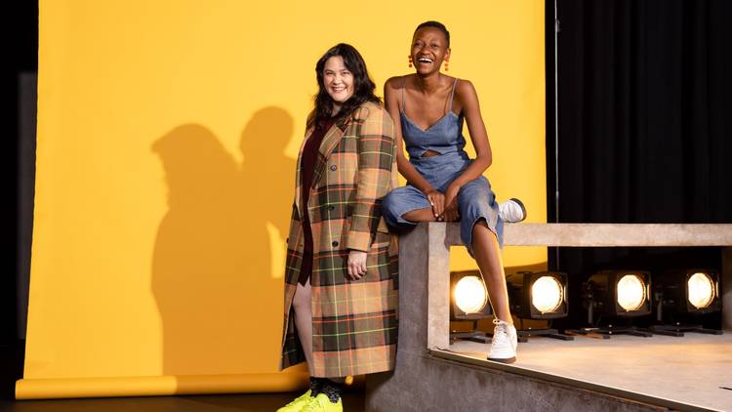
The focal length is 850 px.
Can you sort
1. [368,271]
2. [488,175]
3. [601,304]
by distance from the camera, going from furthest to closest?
[488,175], [601,304], [368,271]

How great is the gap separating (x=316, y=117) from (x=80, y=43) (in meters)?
1.28

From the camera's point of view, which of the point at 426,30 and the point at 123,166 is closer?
the point at 426,30

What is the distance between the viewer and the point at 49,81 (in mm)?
3598

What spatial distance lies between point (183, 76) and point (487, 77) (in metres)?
1.45

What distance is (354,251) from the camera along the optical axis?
283 centimetres

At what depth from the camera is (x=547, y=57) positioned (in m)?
4.25

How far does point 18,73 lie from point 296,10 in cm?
209

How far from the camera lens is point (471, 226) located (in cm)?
274

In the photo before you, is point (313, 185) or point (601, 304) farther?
point (601, 304)

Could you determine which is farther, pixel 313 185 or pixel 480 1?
pixel 480 1

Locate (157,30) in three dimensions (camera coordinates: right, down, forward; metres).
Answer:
(-0.91, -0.77, 3.73)

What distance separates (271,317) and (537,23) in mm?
1953

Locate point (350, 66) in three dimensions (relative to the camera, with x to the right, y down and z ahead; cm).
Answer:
(-5, -47, 290)

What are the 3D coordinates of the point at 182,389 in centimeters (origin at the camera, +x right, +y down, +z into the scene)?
(-77, 77, 357)

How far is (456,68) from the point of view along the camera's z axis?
4105mm

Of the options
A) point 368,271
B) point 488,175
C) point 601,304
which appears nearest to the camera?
point 368,271

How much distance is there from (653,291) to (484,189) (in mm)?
1192

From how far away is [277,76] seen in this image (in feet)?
12.6

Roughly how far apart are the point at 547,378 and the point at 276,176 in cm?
185

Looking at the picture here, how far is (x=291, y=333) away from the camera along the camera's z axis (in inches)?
120

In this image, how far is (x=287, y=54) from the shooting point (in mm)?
3854

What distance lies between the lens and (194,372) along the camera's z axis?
3.68 meters
